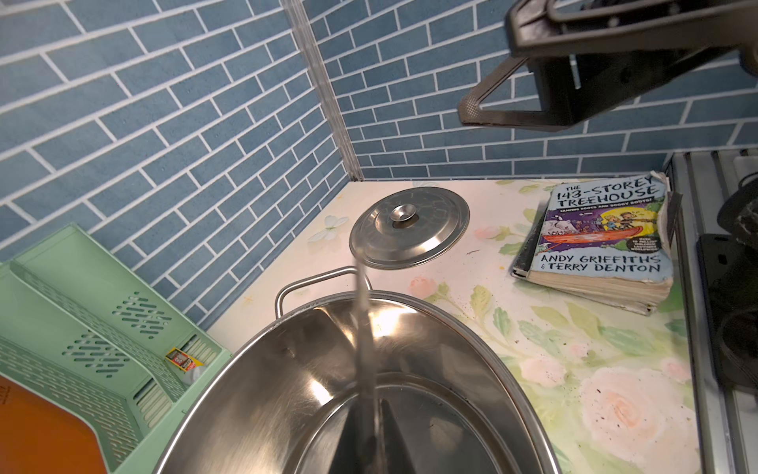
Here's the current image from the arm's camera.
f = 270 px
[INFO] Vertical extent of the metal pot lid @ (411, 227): 2.9 cm
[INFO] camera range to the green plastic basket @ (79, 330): 43.1 cm
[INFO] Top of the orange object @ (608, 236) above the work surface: 4.8 cm
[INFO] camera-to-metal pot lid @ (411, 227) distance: 53.6 cm
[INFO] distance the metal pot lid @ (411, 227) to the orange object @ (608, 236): 29.8 cm
